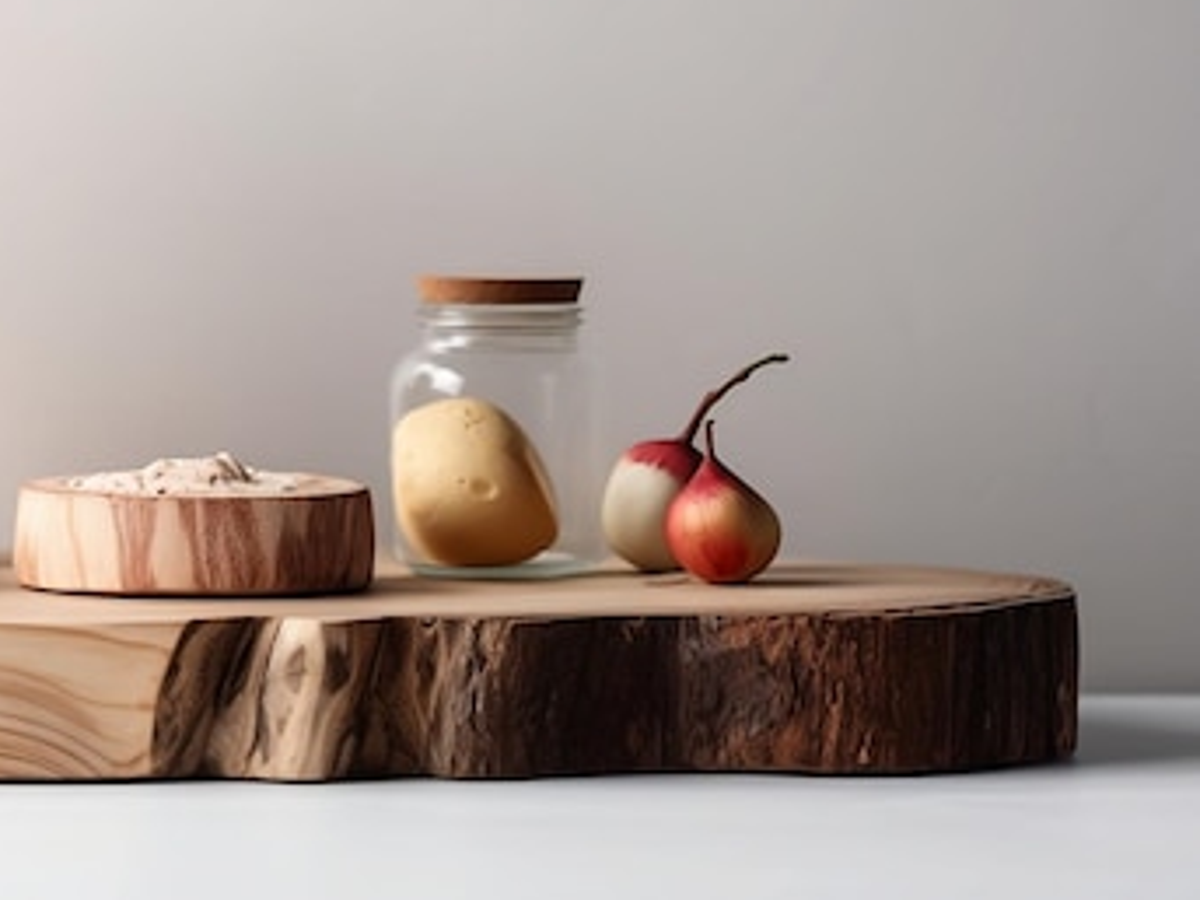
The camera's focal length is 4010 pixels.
Is the clear glass jar located at (484, 453) in excess of 3 feet from the lens?
=> yes
The spot at pixel (785, 68) — depth? (Unit: feet) Round it.
=> around 5 feet
the depth at the wooden bowl lid located at (194, 537)? (Unit: feet) Round it.
=> around 4 feet
How far does the spot at pixel (1002, 639) lie from the point of view of this shot? (Unit: feet) Round it.
=> around 4 feet
how far away is the spot at pixel (106, 376) from the camera in this shot
(Unit: feet) Round it.
=> around 5 feet
Does the gap between the lens and the spot at pixel (103, 299) exceed 10 feet?
=> no
